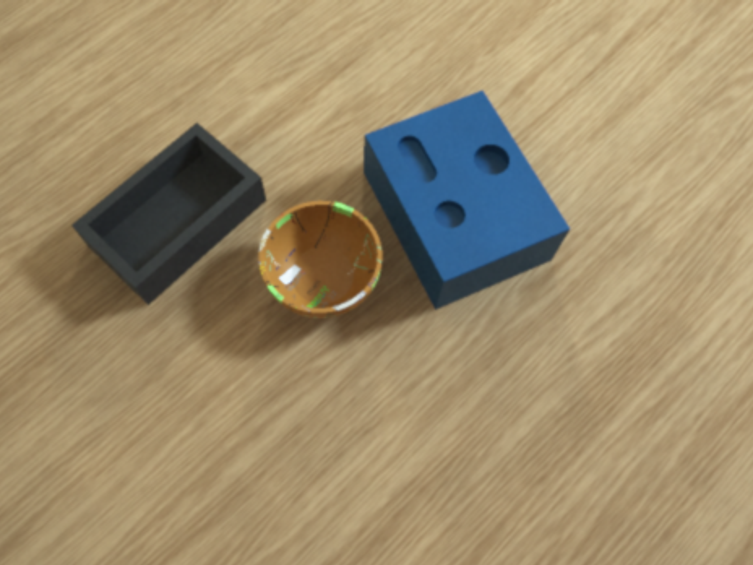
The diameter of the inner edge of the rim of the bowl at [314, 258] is 7.8 centimetres.
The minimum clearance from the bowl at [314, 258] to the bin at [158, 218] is 3.4 centimetres.
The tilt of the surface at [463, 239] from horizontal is 0°.
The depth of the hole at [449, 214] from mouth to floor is 0.7 centimetres.
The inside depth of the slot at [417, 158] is 0.6 centimetres.
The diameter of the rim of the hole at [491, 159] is 2.5 centimetres.
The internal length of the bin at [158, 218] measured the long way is 10.3 centimetres.
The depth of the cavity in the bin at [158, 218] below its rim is 2.5 centimetres.
